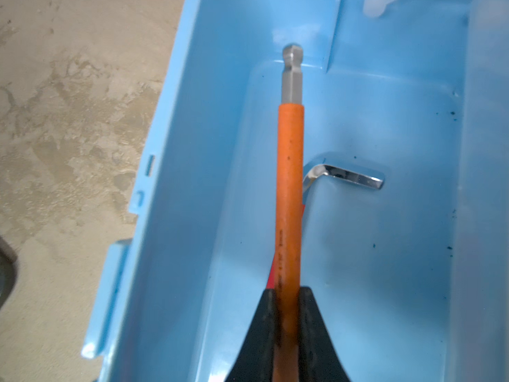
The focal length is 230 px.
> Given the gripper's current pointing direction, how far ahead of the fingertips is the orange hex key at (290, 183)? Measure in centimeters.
1.6 centimeters
